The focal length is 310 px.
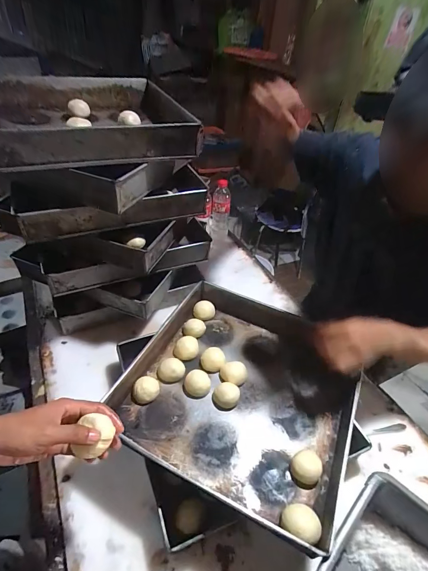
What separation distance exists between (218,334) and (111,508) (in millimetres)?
405

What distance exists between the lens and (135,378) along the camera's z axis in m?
0.633

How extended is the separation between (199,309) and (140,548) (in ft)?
1.581

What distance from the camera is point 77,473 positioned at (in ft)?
1.953

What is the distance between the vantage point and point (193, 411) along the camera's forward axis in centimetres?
62.6

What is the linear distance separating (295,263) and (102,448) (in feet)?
8.485

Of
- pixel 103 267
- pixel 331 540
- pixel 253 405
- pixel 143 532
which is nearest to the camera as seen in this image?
pixel 331 540

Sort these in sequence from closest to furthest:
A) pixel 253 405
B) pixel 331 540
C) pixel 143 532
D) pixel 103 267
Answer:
pixel 331 540 → pixel 143 532 → pixel 253 405 → pixel 103 267

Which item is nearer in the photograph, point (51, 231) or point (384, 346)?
point (384, 346)

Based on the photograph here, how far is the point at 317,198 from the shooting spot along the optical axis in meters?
2.158

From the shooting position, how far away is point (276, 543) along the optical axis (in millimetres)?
527

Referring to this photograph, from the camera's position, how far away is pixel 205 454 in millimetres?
566

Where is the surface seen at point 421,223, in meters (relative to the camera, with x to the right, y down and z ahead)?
(0.432, -0.129, 0.647)

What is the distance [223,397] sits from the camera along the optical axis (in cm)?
62.4

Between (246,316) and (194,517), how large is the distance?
16.87 inches

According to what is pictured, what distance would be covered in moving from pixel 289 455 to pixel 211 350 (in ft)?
0.848

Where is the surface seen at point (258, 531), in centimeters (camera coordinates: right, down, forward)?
(7.7, 42.5, 53.8)

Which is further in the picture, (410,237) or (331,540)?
(410,237)

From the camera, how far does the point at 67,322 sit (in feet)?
2.686

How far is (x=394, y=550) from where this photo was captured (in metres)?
0.500

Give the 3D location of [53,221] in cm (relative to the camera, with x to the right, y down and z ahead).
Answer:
(-32.9, -13.1, 63.7)

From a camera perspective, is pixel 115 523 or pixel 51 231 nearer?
pixel 115 523

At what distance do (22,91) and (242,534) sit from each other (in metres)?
1.201
